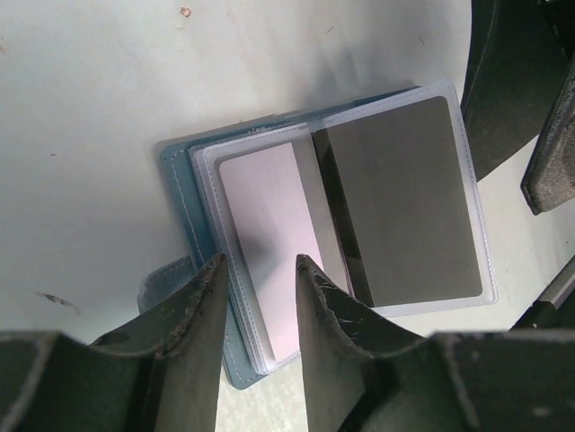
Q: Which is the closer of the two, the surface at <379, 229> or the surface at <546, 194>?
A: the surface at <546, 194>
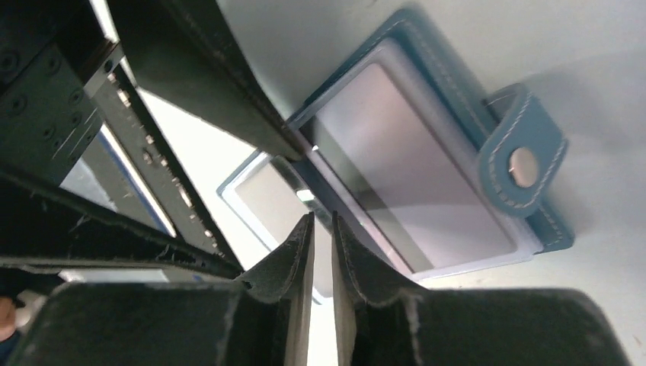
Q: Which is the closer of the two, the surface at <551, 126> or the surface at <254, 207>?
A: the surface at <551, 126>
